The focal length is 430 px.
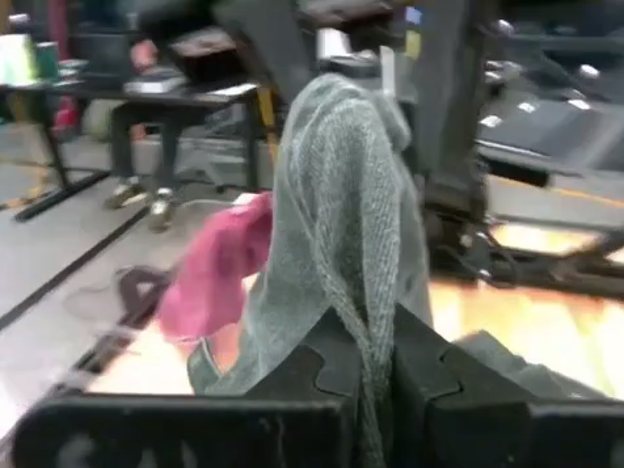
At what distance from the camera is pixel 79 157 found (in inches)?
145.38

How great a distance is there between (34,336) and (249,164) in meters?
1.368

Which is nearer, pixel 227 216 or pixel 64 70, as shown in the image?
pixel 227 216

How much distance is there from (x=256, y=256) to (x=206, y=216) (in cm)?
245.3

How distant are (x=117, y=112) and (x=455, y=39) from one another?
289.8cm

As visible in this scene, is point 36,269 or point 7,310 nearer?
point 7,310

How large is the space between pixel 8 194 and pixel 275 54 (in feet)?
11.836

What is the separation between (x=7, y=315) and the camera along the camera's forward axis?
1.897 metres

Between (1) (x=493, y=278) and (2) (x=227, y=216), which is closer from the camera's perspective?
(2) (x=227, y=216)

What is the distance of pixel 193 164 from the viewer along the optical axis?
3183 millimetres

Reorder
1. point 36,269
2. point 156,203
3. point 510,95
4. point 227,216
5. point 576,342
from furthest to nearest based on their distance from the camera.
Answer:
point 156,203 → point 36,269 → point 510,95 → point 576,342 → point 227,216

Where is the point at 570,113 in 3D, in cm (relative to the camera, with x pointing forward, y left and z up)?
(114.9, -70.6, 32.9)

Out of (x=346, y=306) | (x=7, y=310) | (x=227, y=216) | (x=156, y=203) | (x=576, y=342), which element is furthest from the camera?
(x=156, y=203)

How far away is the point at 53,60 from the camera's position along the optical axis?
2260mm

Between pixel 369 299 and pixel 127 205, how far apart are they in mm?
3122

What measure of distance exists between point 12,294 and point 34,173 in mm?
1768

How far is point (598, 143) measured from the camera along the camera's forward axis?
961mm

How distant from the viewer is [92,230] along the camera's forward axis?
260.8 cm

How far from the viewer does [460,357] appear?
0.223 feet

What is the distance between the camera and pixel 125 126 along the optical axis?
8.918ft

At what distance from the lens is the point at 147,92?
6.644ft

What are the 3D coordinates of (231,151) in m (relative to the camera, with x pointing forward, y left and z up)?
(3.382, 0.640, 0.655)

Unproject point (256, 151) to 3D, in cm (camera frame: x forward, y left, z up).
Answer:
(243.3, 31.8, 47.1)
